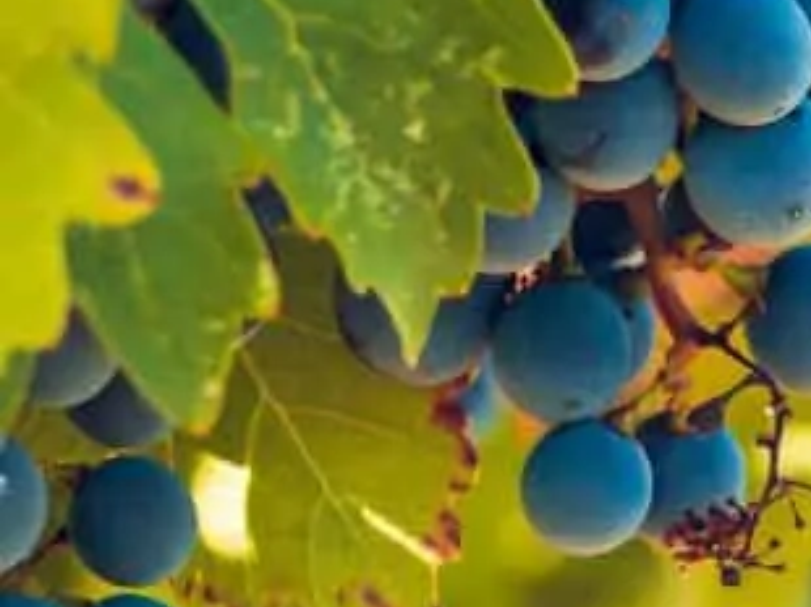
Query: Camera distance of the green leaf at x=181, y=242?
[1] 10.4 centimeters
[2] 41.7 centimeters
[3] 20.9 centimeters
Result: 2
